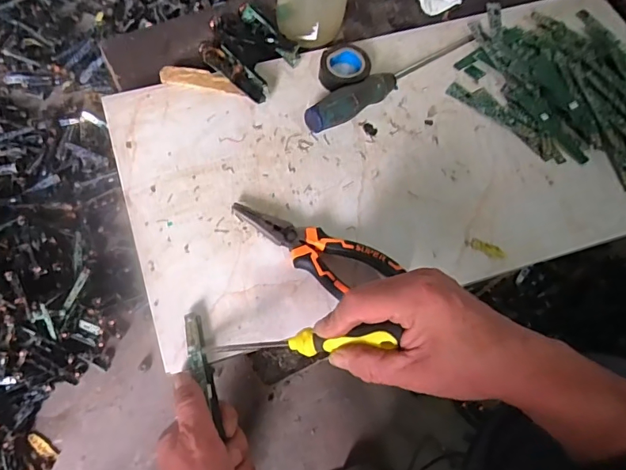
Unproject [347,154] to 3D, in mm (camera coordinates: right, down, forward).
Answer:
(32, -78, 471)

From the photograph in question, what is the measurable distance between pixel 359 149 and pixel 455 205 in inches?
4.14

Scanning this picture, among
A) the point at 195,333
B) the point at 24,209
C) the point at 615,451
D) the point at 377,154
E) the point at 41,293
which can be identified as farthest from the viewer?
the point at 24,209

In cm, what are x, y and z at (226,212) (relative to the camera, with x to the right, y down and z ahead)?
(-8.0, -2.0, 42.1)

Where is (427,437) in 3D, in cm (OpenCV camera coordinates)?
(18.5, 33.3, 76.9)

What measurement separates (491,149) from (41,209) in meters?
0.761

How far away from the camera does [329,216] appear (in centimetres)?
43.7

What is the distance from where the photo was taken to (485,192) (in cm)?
47.4

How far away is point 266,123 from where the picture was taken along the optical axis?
0.473 m

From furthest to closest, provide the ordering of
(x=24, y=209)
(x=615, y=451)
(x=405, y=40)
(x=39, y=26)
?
1. (x=39, y=26)
2. (x=24, y=209)
3. (x=405, y=40)
4. (x=615, y=451)

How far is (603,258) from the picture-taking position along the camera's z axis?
884mm

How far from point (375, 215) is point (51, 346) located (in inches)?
23.26

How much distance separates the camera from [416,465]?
73.3cm

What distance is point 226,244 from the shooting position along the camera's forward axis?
0.407 m

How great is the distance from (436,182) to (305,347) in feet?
0.767

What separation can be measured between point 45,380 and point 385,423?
0.561 meters

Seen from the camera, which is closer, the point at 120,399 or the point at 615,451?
the point at 615,451

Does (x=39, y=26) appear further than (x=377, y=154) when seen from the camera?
Yes

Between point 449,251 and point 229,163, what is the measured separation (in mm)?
218

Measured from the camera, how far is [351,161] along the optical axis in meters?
0.467

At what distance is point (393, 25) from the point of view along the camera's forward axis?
1.863 ft

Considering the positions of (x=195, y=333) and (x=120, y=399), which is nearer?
(x=195, y=333)

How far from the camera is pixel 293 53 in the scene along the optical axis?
19.74 inches
